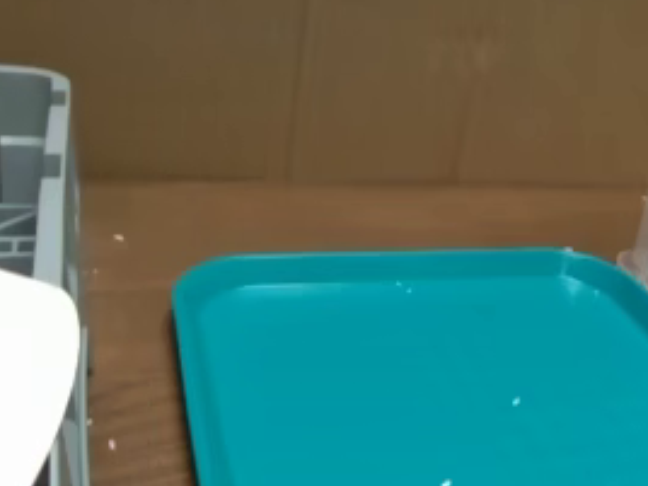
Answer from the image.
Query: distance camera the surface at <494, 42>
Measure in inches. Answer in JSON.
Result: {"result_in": 24.5}
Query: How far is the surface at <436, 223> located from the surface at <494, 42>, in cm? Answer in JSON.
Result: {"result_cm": 15.4}
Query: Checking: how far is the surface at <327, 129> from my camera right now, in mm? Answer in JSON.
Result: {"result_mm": 628}
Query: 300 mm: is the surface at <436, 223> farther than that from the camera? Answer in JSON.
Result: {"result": true}
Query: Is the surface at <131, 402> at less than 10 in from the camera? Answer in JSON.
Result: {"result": false}
